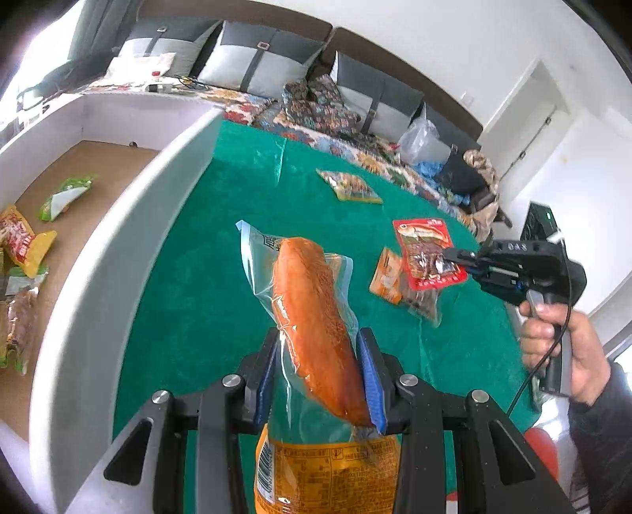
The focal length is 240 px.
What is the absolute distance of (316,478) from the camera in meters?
0.07

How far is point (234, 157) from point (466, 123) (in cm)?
175.1

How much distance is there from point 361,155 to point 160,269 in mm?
956

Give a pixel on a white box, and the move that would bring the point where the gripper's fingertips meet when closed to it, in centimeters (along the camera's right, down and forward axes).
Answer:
(119, 237), offset (-13.4, -5.7, -0.9)

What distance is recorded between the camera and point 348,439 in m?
0.08

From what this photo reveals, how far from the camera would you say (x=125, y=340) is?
0.15 metres

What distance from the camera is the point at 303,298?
0.359 feet

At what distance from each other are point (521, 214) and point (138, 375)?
2854 mm

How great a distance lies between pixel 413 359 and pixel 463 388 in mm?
117

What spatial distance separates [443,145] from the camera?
1241 millimetres

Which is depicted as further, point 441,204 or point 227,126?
point 441,204

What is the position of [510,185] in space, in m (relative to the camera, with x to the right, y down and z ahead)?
(2.040, -0.905, 1.875)

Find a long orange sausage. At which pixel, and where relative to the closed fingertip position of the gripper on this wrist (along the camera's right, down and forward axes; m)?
(312, 316), offset (-0.003, -0.015, -0.025)

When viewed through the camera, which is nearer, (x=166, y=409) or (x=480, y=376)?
(x=166, y=409)

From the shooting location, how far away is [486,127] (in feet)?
4.42

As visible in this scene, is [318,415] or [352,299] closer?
[318,415]

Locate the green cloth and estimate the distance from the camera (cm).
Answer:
(198,277), 23.1 cm

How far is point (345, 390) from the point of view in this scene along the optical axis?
90 millimetres

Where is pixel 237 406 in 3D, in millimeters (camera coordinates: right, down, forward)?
(-26, 43, 66)

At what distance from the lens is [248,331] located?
0.22m
